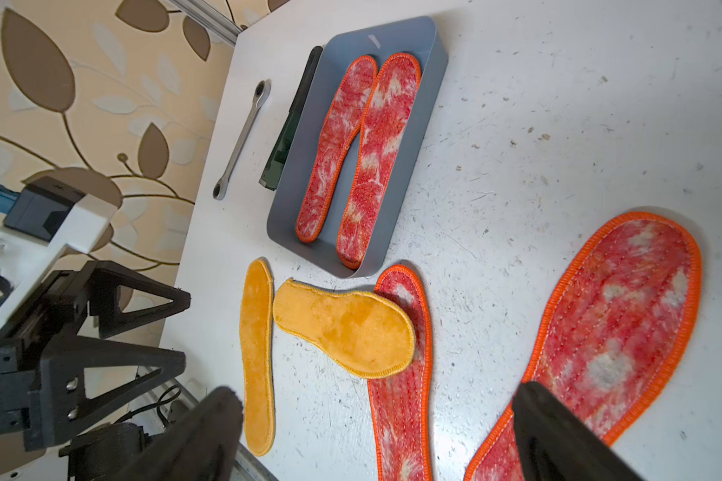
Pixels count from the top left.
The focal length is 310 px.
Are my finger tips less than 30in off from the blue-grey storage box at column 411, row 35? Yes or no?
yes

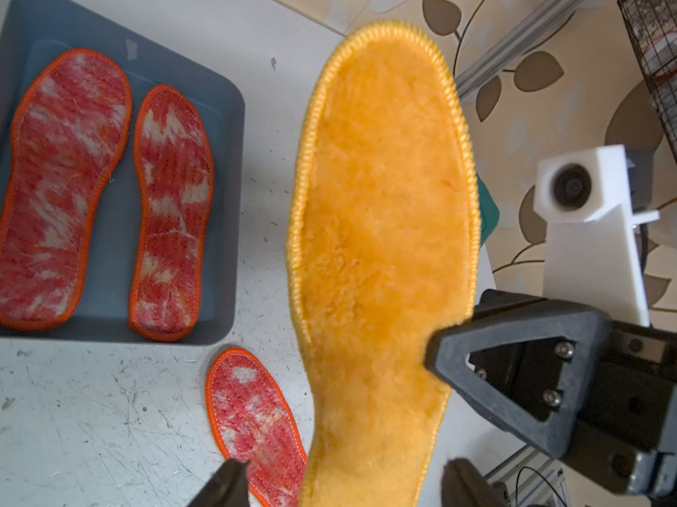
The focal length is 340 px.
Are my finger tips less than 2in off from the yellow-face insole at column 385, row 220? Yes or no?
no

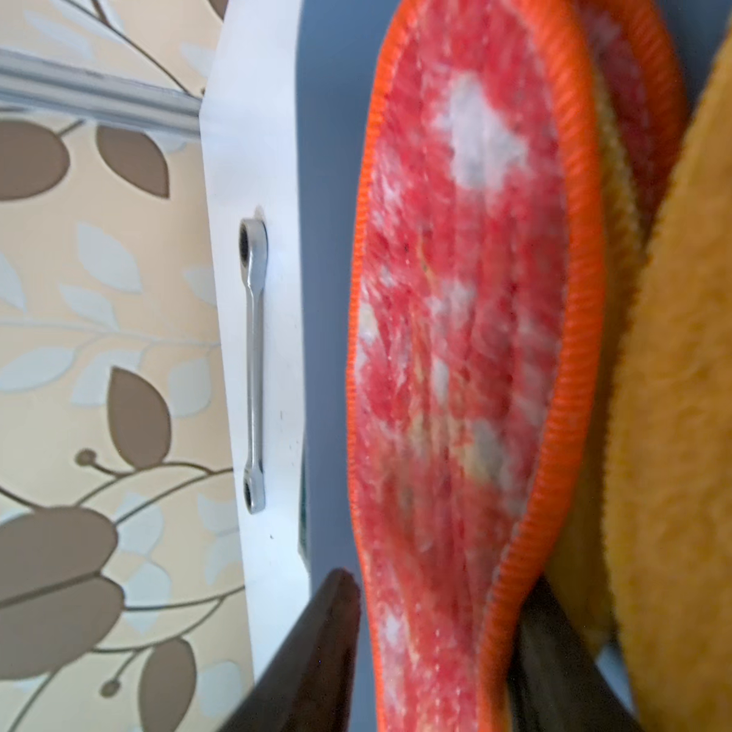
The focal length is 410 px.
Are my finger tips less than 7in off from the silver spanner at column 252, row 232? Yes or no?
no

